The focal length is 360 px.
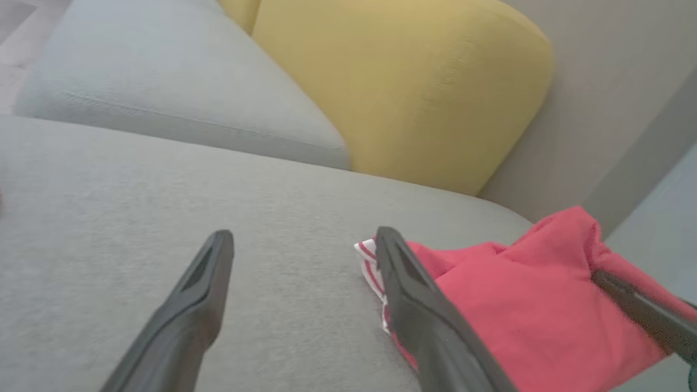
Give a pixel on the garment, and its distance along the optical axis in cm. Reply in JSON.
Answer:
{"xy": [516, 311], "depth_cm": 26.8}

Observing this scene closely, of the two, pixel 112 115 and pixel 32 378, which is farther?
pixel 112 115

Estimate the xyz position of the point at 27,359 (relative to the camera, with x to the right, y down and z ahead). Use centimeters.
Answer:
(-14.5, 7.5, 14.1)

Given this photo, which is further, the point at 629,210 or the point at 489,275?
the point at 629,210

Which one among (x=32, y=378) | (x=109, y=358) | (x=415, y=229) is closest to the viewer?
(x=32, y=378)

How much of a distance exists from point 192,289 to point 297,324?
16.5cm

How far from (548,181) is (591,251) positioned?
0.558 m

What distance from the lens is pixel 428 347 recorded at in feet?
0.249

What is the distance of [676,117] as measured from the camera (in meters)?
0.720

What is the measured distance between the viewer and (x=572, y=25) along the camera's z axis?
2.678 ft

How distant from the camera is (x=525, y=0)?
0.908 metres

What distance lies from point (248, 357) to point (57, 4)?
259.3cm

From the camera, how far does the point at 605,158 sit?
73.6 centimetres

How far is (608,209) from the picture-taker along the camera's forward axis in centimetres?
83.6

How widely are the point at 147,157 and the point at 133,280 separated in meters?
0.163

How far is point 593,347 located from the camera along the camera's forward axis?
0.263m

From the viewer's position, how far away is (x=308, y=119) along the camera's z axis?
71.6 cm

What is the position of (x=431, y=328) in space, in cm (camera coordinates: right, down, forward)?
(1.7, 2.7, 7.6)
